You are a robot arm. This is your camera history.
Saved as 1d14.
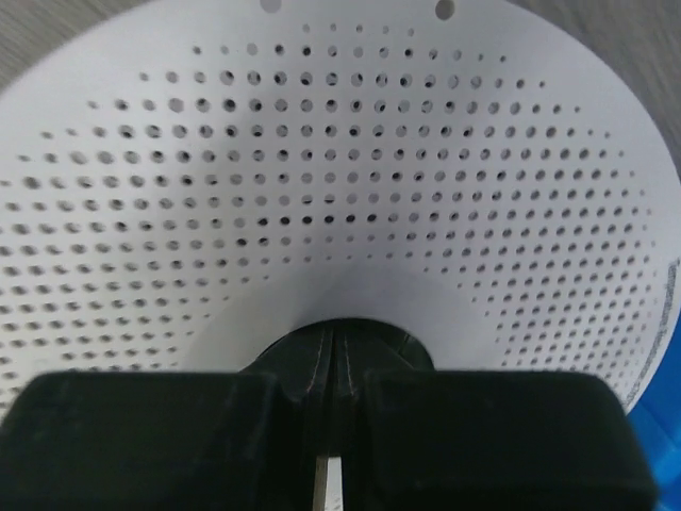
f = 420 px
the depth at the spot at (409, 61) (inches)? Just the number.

3.9

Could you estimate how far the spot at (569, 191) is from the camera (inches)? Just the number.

5.1

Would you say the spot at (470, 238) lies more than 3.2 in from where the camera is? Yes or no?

Yes

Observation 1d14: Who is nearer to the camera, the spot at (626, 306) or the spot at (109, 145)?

spot at (109, 145)

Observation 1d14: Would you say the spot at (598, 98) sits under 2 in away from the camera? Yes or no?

No

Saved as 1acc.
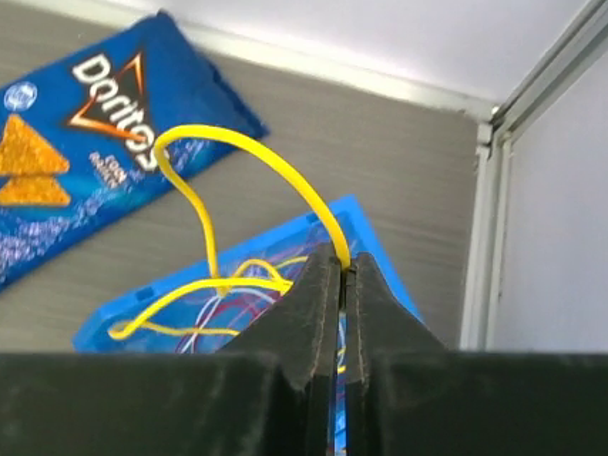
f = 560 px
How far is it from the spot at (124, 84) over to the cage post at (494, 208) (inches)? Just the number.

15.9

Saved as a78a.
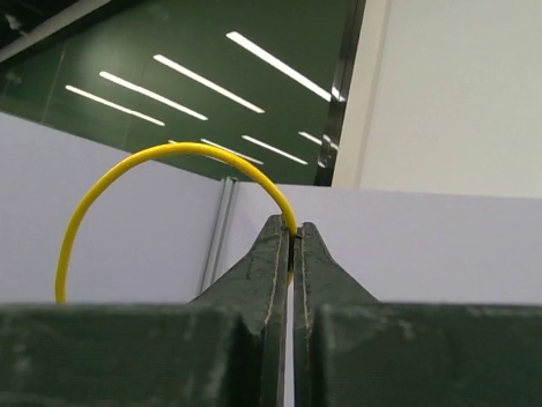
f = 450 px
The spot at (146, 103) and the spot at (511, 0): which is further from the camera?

spot at (146, 103)

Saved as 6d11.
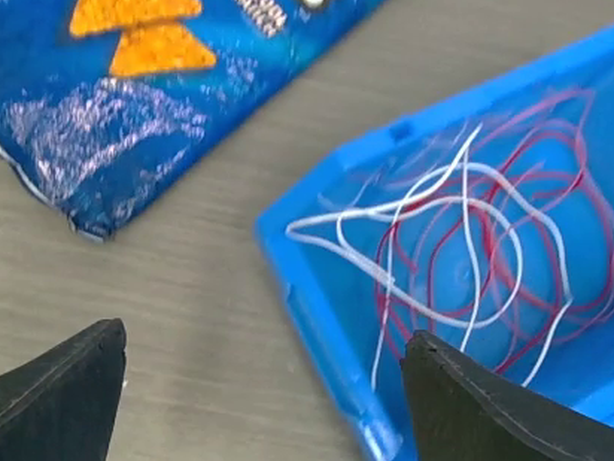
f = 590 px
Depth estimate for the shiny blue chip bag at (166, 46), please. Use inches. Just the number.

13.6

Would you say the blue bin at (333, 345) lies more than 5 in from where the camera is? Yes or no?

Yes

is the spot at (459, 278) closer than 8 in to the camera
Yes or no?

No

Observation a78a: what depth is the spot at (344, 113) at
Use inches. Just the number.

40.6

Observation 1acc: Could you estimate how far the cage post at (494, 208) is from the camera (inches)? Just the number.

23.7

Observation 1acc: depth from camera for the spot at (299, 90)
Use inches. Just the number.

23.5

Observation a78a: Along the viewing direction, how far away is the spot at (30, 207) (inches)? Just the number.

32.6

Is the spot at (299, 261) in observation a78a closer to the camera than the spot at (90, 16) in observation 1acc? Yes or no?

Yes

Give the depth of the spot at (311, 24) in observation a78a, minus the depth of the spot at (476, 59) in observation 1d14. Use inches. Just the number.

49.3

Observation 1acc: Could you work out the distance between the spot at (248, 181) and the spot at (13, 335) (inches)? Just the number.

9.5

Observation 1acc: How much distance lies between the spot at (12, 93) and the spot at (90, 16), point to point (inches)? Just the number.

4.9

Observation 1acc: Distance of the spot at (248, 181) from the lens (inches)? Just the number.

22.0

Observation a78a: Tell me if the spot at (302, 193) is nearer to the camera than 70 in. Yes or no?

Yes

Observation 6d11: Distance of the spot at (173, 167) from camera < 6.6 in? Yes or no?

No

